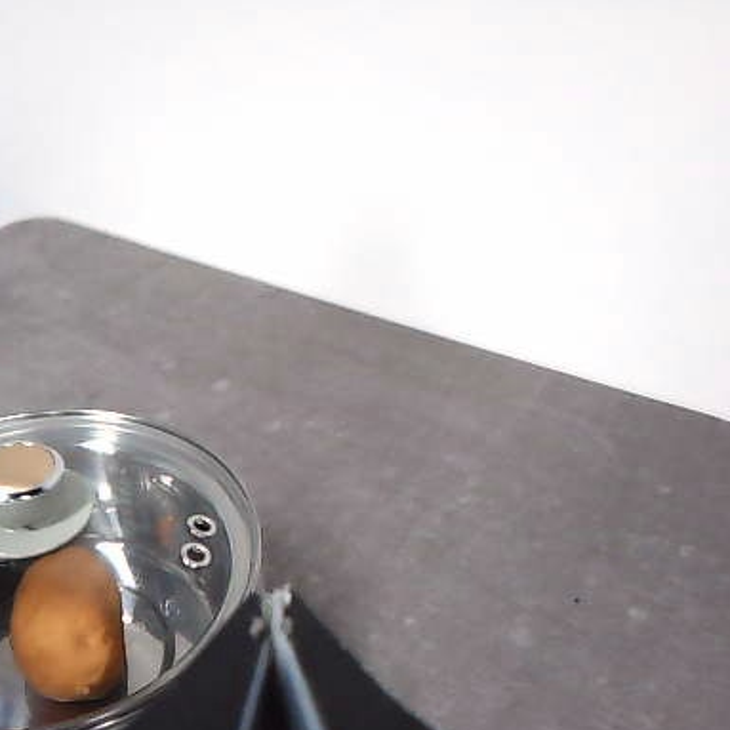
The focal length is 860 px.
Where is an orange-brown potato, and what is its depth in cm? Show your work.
Location: (69, 647)
Edges: (10, 629), (120, 620)
Apparent size = √((120 - 10)² + (629 - 620)²) = 110 px
Physical size ≈ 5.9 cm
Distance = focal length × physical size / apparent size = 860 × 5.9 / 110 = 46.1 cm
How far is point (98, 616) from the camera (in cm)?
46.8
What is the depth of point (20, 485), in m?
0.417
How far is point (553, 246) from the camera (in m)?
0.793
